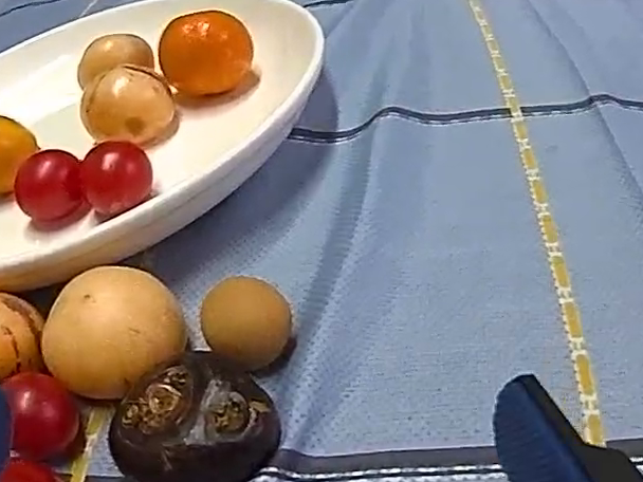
Is the orange fruit seen at <205, 50> wider than 2 cm in width?
a) No
b) Yes
-> b)
The dark wrinkled fruit seen at <194, 431> is the goal; which way does the orange fruit seen at <205, 50> move relative to the camera: farther or closer?
a) closer
b) farther
-> a)
On the screen, which way vertically is the dark wrinkled fruit seen at <194, 431> from the orange fruit seen at <205, 50>? Up or down?
a) up
b) down
-> b)
To be horizontally centred in the wrist-camera photo, does the dark wrinkled fruit seen at <194, 431> need to move right or left?
a) right
b) left
-> a)
